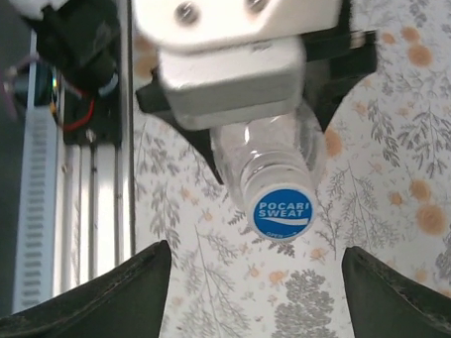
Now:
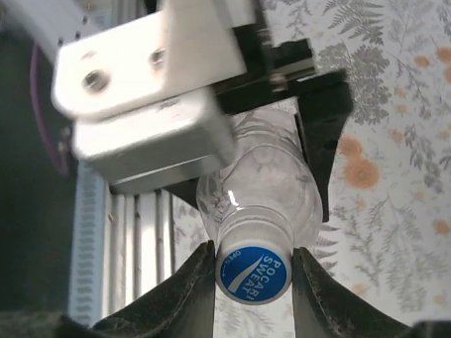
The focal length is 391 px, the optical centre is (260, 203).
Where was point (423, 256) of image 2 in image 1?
[378, 224]
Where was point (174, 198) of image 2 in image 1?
[137, 154]
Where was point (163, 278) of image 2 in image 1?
[121, 235]
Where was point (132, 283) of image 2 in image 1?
[88, 240]
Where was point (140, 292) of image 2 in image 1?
[96, 249]
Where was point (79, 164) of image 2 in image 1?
[28, 108]
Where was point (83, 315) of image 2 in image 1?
[33, 271]
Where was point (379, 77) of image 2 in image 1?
hidden
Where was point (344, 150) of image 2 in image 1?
hidden
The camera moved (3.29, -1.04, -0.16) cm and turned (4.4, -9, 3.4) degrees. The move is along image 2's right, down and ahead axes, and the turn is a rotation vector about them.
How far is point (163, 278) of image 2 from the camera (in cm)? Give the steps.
In image 1: (121, 235)
Lens distortion: small
With the camera's turn undone = (121, 235) rotated by (-4.4, 9, -3.4) degrees = (189, 270)
Parallax in x = 189 - 163 = 26 px
Pixels from centre = 189 - 260 = -71 px
Depth = (focal length · move right - pixels from centre · move ahead) / parallax = (391 · 3.29 - (-71) · (-0.16)) / 26 = (1286.39 - 11.36) / 26 = 1275.03 / 26 = 49.0 cm
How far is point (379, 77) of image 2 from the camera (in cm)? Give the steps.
In image 1: hidden, so can't triangulate
Estimated depth ≈ 57.7 cm
